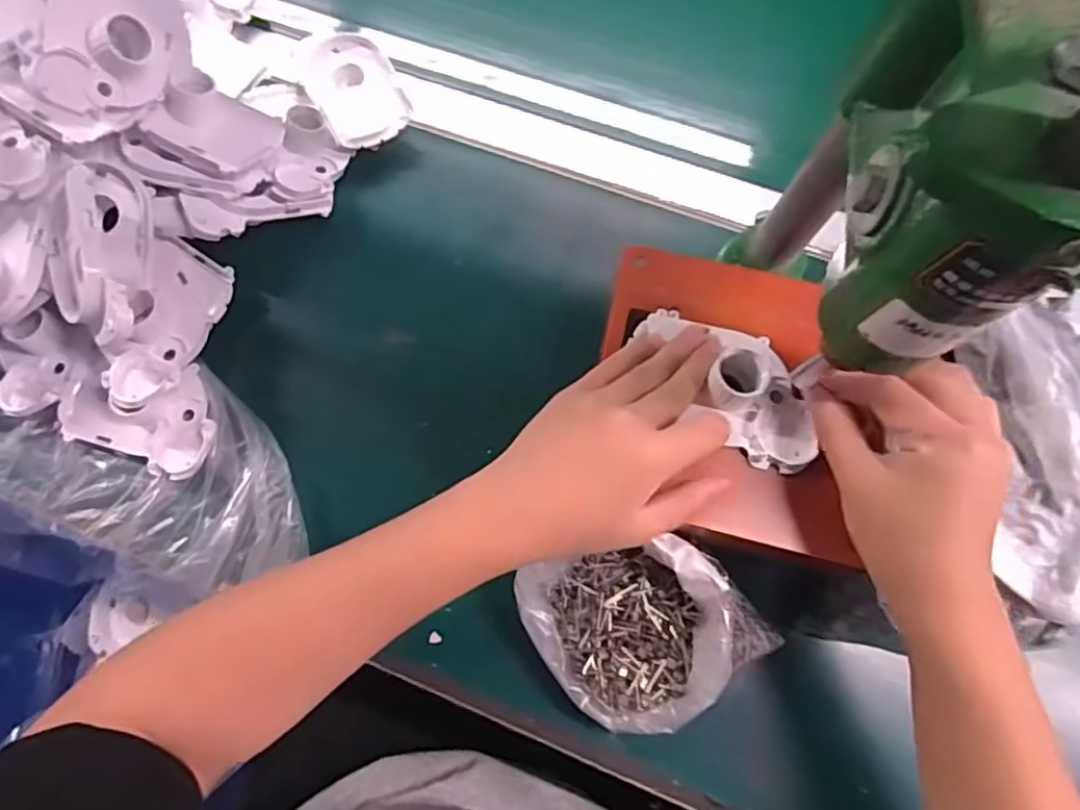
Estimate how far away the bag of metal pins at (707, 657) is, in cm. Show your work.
Opposite edges: (536, 565), (677, 731)
Actual size ≈ 11.5 cm
Size in the image = √((677 − 536)² + (731 − 565)²) = 218 px
Focal length ≈ 650 px
Depth = focal length × actual size ÷ size in the image = 650 × 11.5 ÷ 218 = 34.3 cm
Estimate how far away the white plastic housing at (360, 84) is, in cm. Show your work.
Opposite edges: (309, 36), (378, 145)
Actual size ≈ 9.5 cm
Size in the image = √((378 − 309)² + (145 − 36)²) = 129 px
Depth = focal length × actual size ÷ size in the image = 650 × 9.5 ÷ 129 = 47.9 cm
